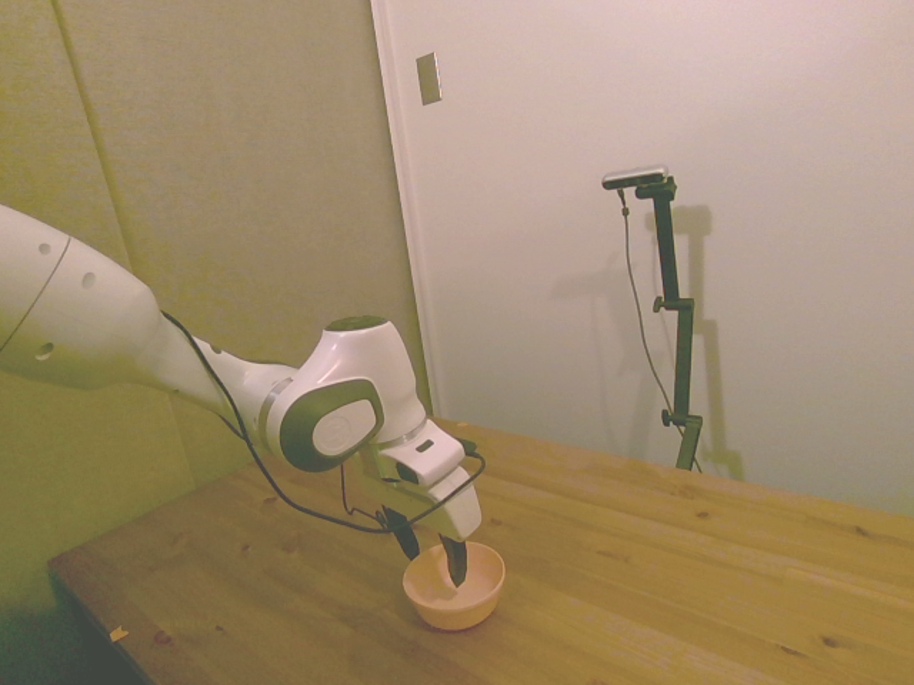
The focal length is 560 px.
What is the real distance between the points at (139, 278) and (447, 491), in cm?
35.3
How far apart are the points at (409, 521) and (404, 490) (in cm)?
9.8
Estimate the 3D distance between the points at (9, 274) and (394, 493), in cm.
44.3
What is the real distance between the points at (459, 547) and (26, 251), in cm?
51.0
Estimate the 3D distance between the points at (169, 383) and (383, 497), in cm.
29.2
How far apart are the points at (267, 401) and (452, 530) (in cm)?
24.2
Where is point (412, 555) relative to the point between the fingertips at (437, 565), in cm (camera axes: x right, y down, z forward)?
-3.5, -0.5, 2.2
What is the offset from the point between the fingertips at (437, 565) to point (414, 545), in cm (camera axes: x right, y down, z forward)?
-3.1, -1.7, 2.4
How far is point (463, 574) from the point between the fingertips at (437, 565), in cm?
4.9
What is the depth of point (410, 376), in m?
0.611
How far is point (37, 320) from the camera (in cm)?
37.5
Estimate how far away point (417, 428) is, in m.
0.619
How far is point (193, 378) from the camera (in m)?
0.561
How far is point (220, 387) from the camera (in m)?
0.585
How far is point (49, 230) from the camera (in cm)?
39.4
